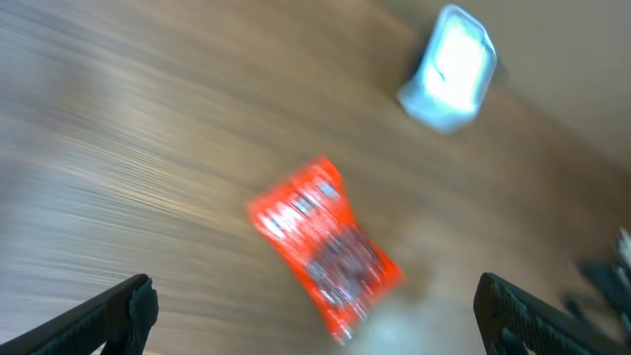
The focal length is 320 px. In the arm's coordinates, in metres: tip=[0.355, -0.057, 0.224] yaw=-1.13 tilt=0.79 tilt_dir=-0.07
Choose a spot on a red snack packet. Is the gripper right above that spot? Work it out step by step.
Red snack packet: pixel (301, 213)
Spot straight below the gripper: (204, 259)
Error right in the picture ≈ 0.092 m
Error up in the picture ≈ 0.048 m
Picture right, in the arm's axes = (cos(yaw), sin(yaw)) = (cos(-1.13), sin(-1.13)) = (0.427, -0.904)
Picture up, in the arm's axes = (-sin(yaw), cos(yaw)) = (0.904, 0.427)
Move = error right · picture right + error up · picture up = 0.092 · (0.427, -0.904) + 0.048 · (0.904, 0.427) = (0.083, -0.063) m
Target = tip + move = (0.355, -0.057) + (0.083, -0.063) = (0.438, -0.120) m
Distance to move = √(0.083² + (-0.063)²) = 0.104 m
Lined up (within 0.02 m)? 0.104 ≥ 0.02, so no
